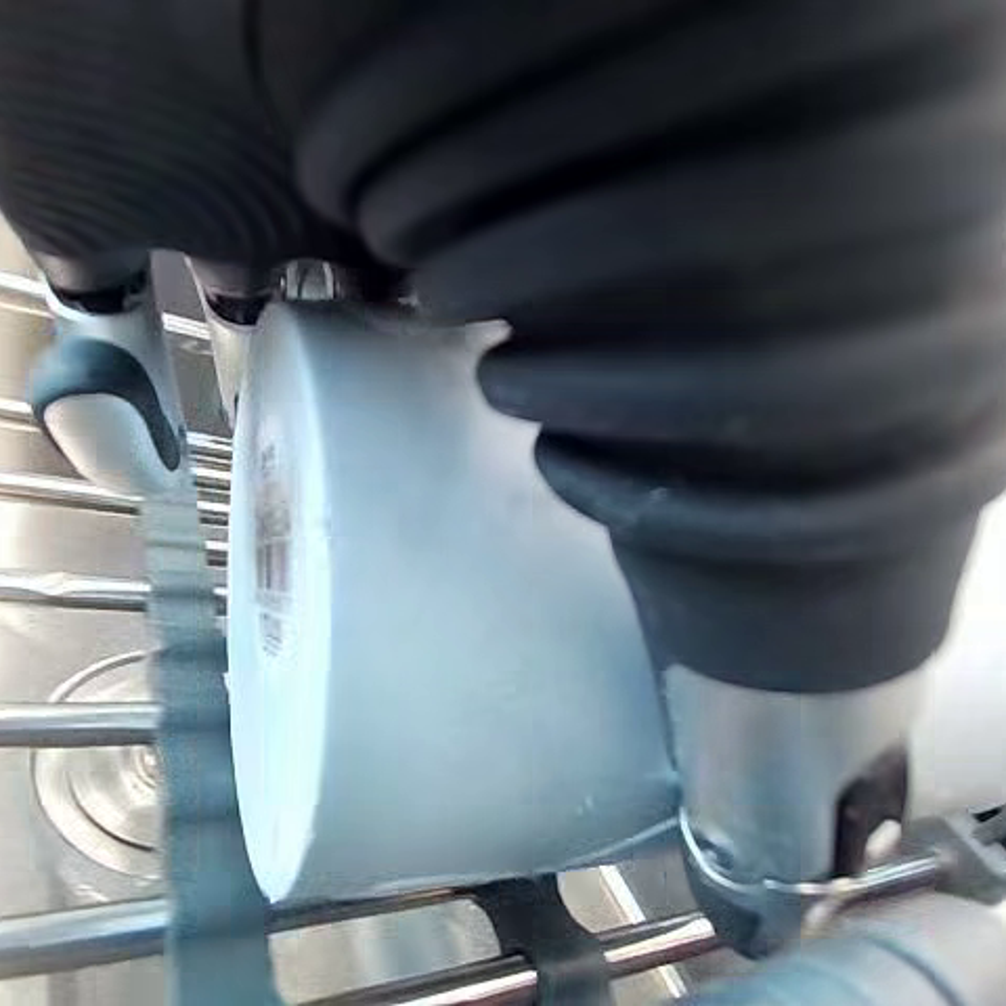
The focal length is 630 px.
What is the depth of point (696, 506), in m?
0.06
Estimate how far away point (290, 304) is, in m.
0.09
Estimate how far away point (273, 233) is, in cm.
7.8
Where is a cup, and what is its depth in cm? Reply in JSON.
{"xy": [420, 627], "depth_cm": 7.7}
